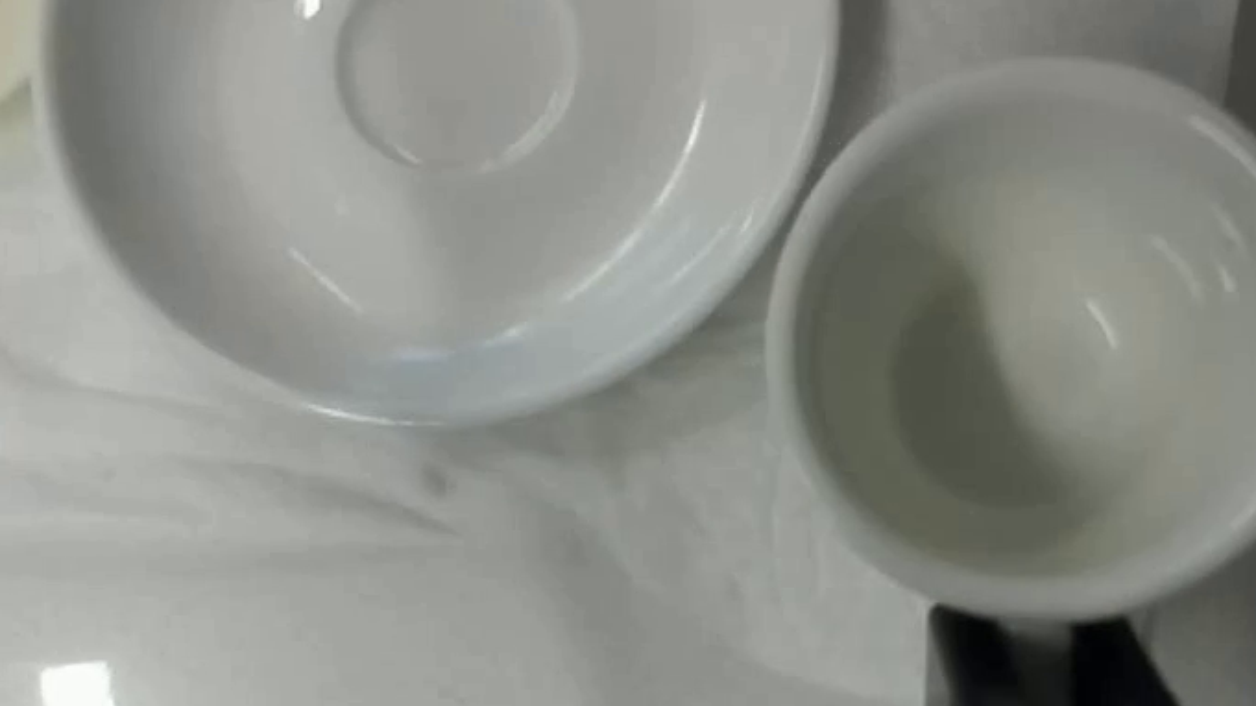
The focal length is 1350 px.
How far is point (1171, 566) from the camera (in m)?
0.16
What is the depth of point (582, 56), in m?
0.21
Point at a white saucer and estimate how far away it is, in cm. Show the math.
Location: (440, 67)
Opposite edges: (48, 135), (817, 135)
Size in pixels = 817 - 48 = 769 px
True size ≈ 11.2 cm
Distance = focal length · true size / size in pixels = 1350 · 11.2 / 769 = 19.7 cm
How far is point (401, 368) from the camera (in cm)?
19.7
